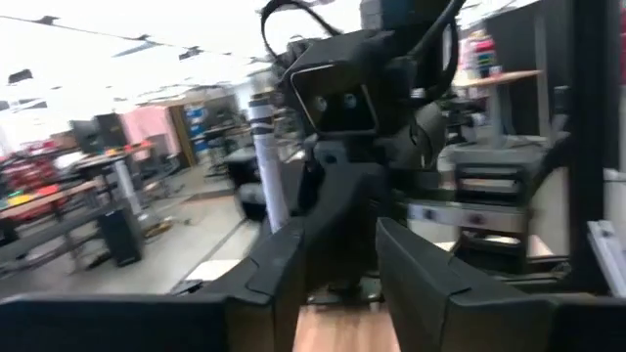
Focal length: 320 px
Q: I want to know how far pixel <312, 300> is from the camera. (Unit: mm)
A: 548 millimeters
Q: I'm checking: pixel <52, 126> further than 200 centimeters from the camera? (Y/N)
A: Y
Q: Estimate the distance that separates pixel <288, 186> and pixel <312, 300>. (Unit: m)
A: 0.437 meters
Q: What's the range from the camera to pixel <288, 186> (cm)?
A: 16.4 centimeters
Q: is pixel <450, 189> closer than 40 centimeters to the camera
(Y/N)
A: Y
